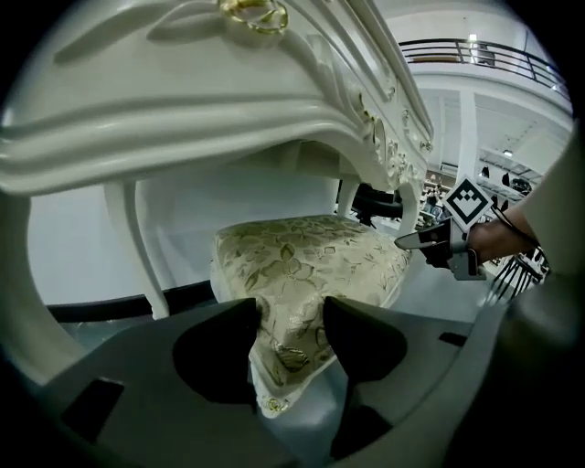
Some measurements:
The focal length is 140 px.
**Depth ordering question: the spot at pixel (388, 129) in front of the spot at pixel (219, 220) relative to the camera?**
yes

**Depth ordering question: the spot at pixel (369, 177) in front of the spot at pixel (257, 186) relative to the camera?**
yes

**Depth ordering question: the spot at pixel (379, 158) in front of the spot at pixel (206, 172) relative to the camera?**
yes

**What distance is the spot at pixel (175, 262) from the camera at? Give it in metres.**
0.404 m or so.

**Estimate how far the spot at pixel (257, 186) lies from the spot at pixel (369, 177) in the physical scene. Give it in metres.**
roughly 0.414 m

